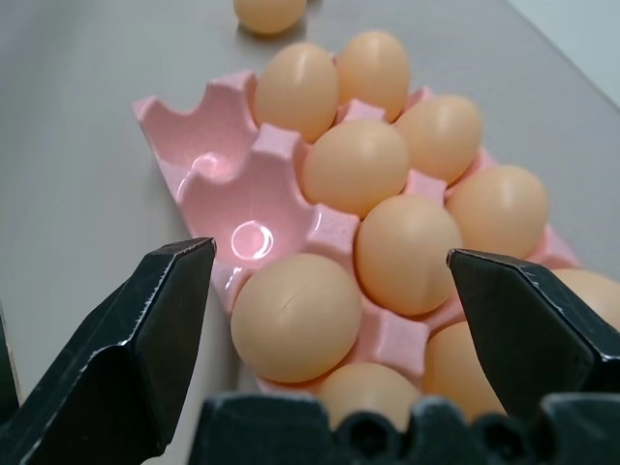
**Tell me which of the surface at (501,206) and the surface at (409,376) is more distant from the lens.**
The surface at (501,206).

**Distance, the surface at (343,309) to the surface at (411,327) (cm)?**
2.8 cm.

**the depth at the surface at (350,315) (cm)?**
11.7 cm.

